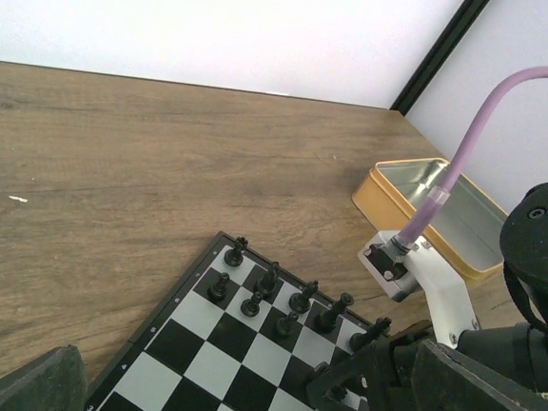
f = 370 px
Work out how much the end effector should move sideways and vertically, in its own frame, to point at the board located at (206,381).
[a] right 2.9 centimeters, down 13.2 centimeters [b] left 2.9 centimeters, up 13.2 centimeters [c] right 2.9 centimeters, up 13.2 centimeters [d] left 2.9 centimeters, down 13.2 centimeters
[d]
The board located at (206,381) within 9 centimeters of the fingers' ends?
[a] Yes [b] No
[b]
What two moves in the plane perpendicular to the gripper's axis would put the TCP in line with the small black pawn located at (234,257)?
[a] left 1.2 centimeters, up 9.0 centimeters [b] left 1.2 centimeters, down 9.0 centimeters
[b]
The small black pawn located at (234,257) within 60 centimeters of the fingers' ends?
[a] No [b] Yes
[b]
